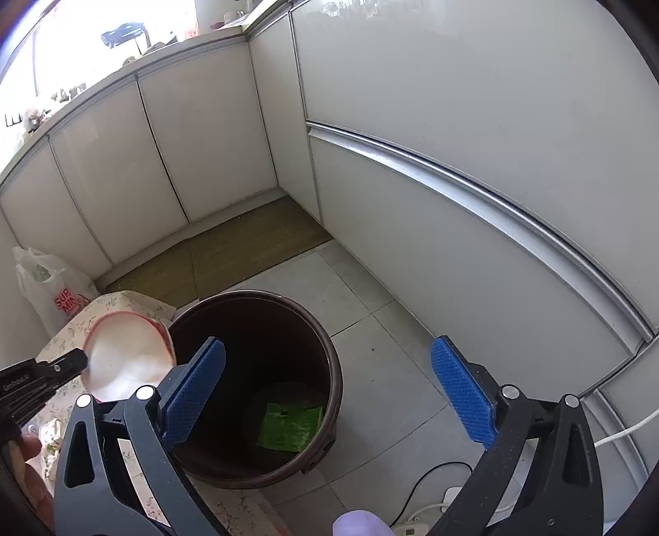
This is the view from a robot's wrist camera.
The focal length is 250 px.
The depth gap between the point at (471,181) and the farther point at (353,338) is 33.8 centimetres.
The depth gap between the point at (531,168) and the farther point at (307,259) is 62.5 centimetres.
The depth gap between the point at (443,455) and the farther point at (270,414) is 10.0 centimetres.
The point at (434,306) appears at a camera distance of 42.3 centimetres.
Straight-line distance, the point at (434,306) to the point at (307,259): 46.0 centimetres.
